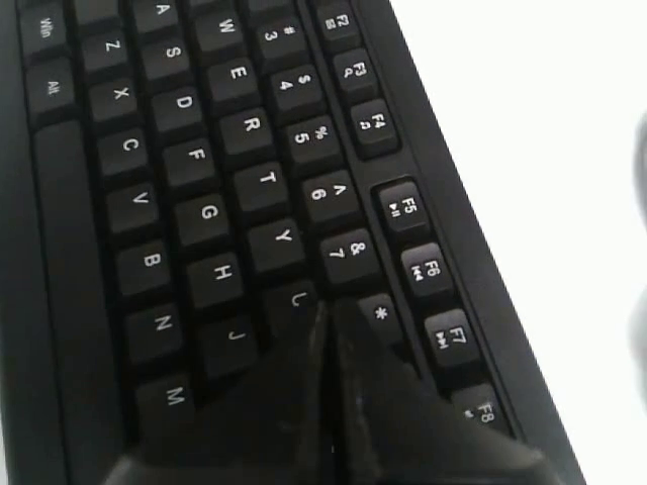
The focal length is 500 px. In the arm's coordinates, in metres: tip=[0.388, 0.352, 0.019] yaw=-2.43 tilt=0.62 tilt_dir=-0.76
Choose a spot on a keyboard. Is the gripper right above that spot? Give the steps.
Keyboard: at (220, 166)
Spot straight below the gripper: (330, 361)
Offset right in the picture ≈ -0.034 m
Offset up in the picture ≈ 0.057 m
Picture right, in the arm's axes = (cos(yaw), sin(yaw)) = (cos(-2.43), sin(-2.43)) = (-0.757, -0.653)
Picture up, in the arm's axes = (-sin(yaw), cos(yaw)) = (0.653, -0.757)
Move = offset right · picture right + offset up · picture up = -0.034 · (-0.757, -0.653) + 0.057 · (0.653, -0.757) = (0.063, -0.021) m
Goal = tip + move = (0.388, 0.352) + (0.063, -0.021) = (0.451, 0.331) m
Length of the move = √(0.063² + (-0.021)²) = 0.066 m
Lined up (within 0.02 m)? 0.066 ≥ 0.02, so no
